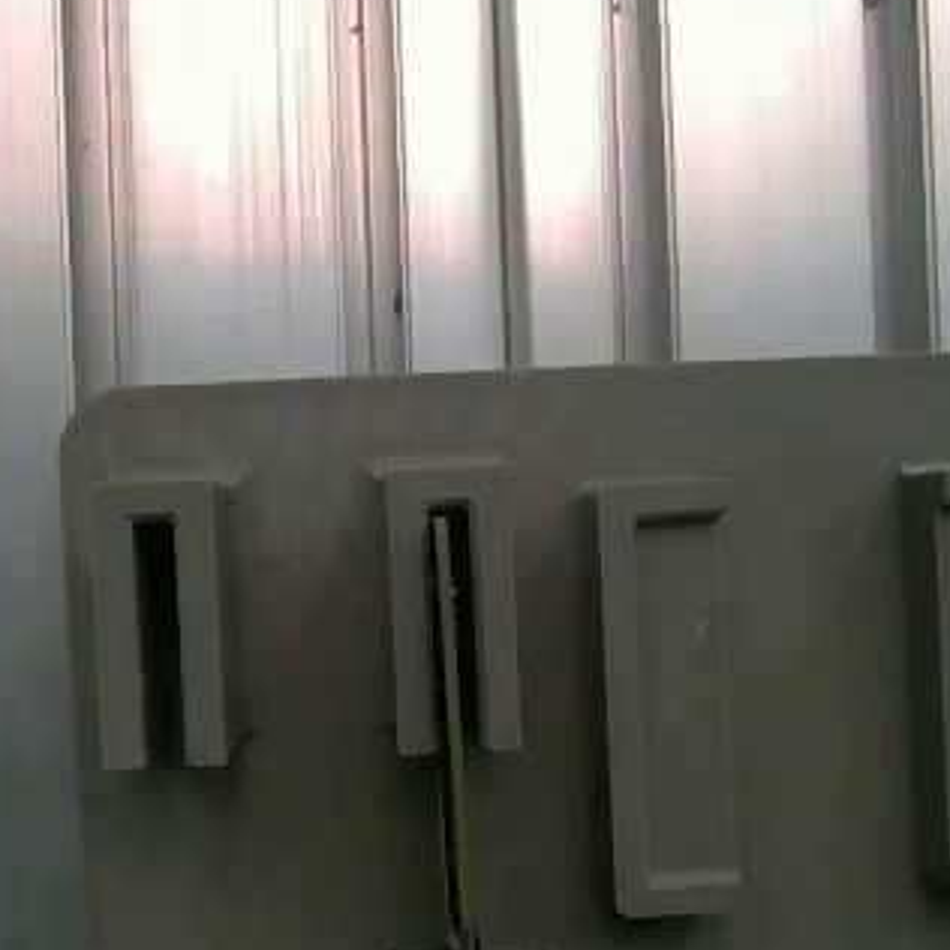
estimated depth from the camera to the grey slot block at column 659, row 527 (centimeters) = 16
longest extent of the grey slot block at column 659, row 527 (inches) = 2
